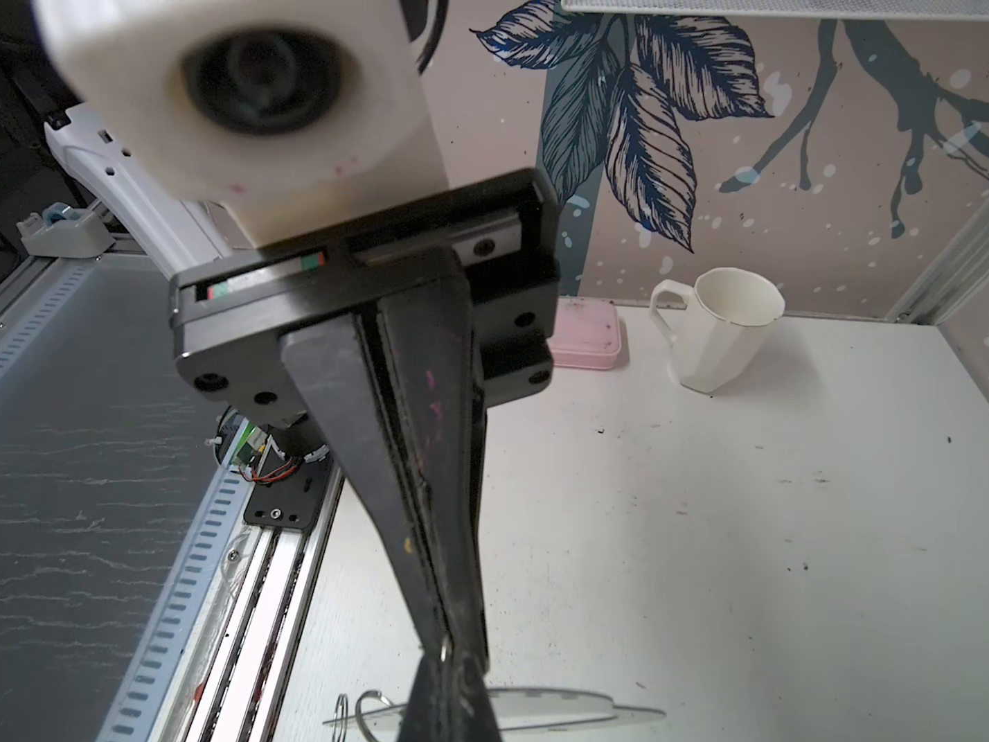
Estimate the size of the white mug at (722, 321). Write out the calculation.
Real size ≈ 10.6 cm
Opposite edges: (705, 273), (740, 372)
Apparent size = √((740 − 705)² + (372 − 273)²) = 105 px
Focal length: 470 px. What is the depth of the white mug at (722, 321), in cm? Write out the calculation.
Distance = focal length × real size ÷ apparent size = 470 × 10.6 ÷ 105 = 47.4 cm
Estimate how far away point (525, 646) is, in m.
0.395
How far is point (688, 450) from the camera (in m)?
0.501
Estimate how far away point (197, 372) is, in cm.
11.1
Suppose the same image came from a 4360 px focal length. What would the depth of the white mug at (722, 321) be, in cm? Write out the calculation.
Distance = focal length × real size ÷ apparent size = 4360 × 10.6 ÷ 105 = 440.2 cm
